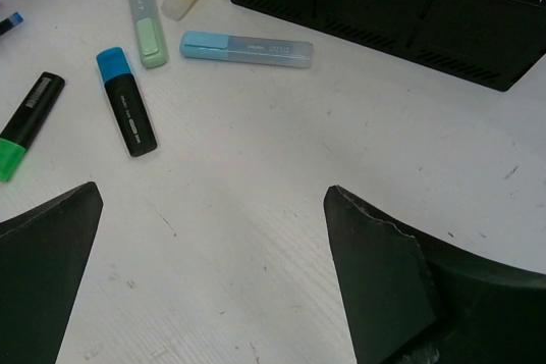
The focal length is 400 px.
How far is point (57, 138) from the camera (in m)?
0.351
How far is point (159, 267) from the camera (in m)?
0.299
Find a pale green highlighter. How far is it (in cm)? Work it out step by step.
Pixel: (152, 47)
Opposite edges: (133, 19), (157, 14)
Span in the image = √((157 - 133)² + (19 - 14)²) = 25 px
Real span ≈ 2.3 cm
Depth = focal length × real span / span in the image = 400 × 2.3 / 25 = 36.8 cm
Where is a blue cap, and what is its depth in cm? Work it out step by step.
Pixel: (111, 60)
Opposite edges: (99, 68), (125, 59)
Span in the image = √((125 - 99)² + (68 - 59)²) = 28 px
Real span ≈ 2.5 cm
Depth = focal length × real span / span in the image = 400 × 2.5 / 28 = 35.7 cm
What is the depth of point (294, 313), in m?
0.277
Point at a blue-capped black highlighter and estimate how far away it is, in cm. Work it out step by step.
Pixel: (120, 86)
Opposite edges: (112, 106), (141, 96)
Span in the image = √((141 - 112)² + (106 - 96)²) = 31 px
Real span ≈ 2.6 cm
Depth = focal length × real span / span in the image = 400 × 2.6 / 31 = 33.5 cm
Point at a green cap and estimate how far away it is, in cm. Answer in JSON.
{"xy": [5, 155], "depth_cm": 33.3}
